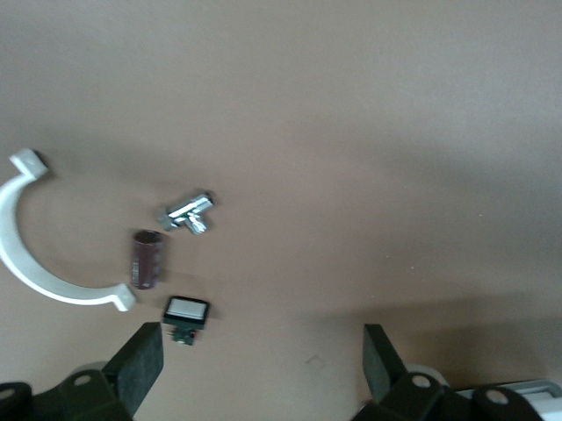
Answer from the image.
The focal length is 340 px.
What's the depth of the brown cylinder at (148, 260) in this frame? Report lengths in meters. 0.367
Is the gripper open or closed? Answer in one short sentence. The gripper is open, with a wide gap between its two black fingers.
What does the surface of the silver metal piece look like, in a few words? smooth, shiny and reflective
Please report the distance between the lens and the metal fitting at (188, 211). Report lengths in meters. 0.352
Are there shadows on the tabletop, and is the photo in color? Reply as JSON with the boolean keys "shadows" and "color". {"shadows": true, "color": true}
